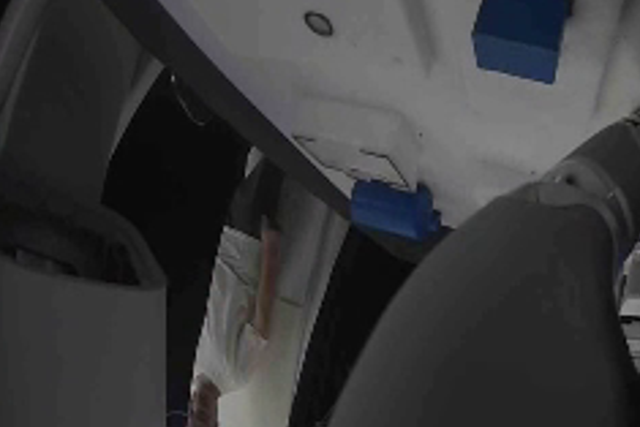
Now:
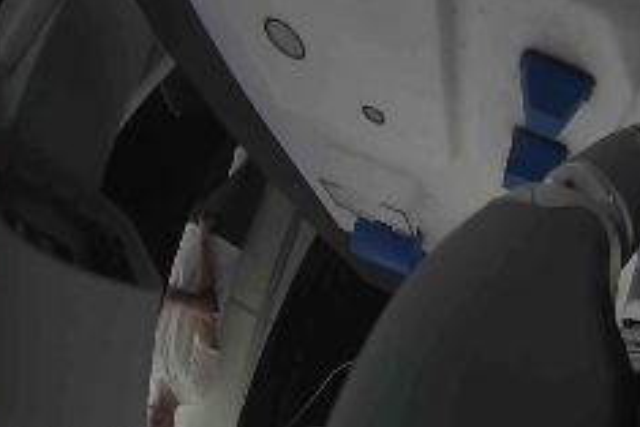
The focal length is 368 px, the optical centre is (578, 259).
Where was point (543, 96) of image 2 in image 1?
out of view
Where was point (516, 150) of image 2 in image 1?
[488, 3]
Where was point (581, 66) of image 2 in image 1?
out of view
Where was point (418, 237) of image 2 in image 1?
[420, 193]
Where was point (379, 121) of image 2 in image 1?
[328, 30]
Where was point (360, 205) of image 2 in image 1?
[349, 161]
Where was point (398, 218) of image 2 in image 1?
[387, 168]
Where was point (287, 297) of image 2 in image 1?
[329, 286]
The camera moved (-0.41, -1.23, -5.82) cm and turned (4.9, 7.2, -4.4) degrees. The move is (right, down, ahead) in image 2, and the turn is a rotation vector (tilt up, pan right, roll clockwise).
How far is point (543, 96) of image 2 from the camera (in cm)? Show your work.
Match in image 1: out of view, so can't triangulate
Depth by eye ≈ 10.6 cm
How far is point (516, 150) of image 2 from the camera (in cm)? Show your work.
Match in image 1: (488, 3)
Lens distortion: too large to triangulate
Depth by eye ≈ 14.1 cm
